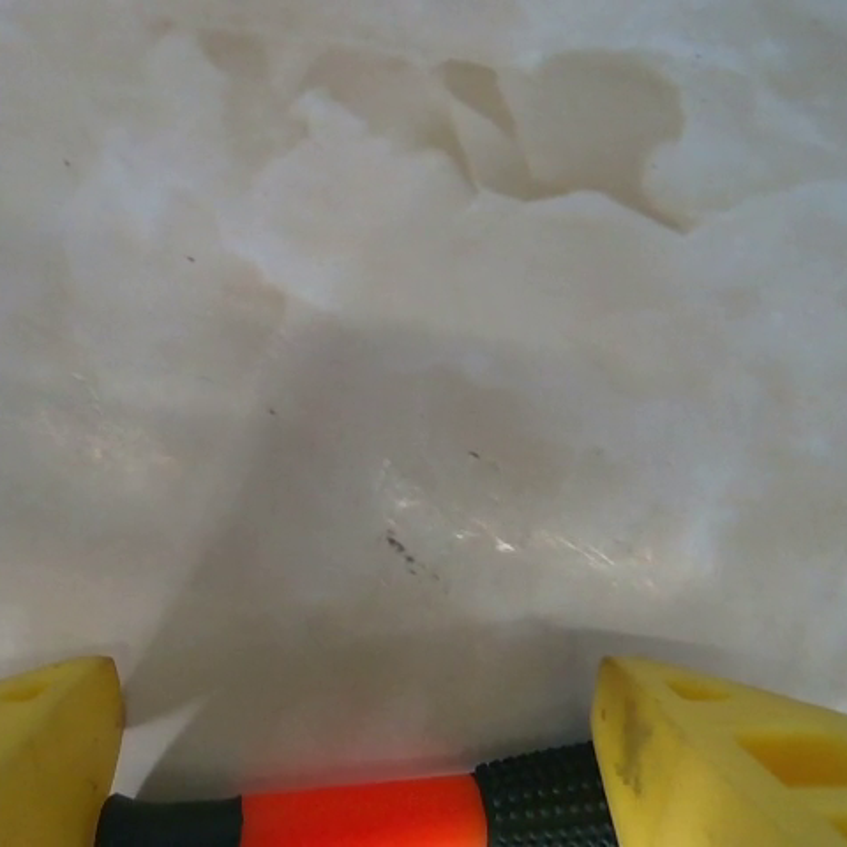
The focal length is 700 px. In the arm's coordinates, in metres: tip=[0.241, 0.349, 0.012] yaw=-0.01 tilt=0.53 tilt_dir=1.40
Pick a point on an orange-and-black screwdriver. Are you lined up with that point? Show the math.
Orange-and-black screwdriver: pixel (355, 814)
Spot straight below the gripper: (356, 683)
Offset right in the image ≈ -0.001 m
Offset up in the image ≈ -0.014 m
Image right, in the arm's axes = (cos(yaw), sin(yaw)) = (cos(-0.01), sin(-0.01)) = (1.000, -0.010)
Image up, in the arm's axes = (-sin(yaw), cos(yaw)) = (0.010, 1.000)
Move = offset right × image right + offset up × image up = -0.001 × (1.000, -0.010) + (-0.014) × (0.010, 1.000) = (-0.001, -0.014) m
Goal = tip + move = (0.241, 0.349) + (-0.001, -0.014) = (0.240, 0.335) m
Distance to move = √((-0.001)² + (-0.014)²) = 0.014 m
Lined up (within 0.02 m)? 0.014 < 0.02, so yes
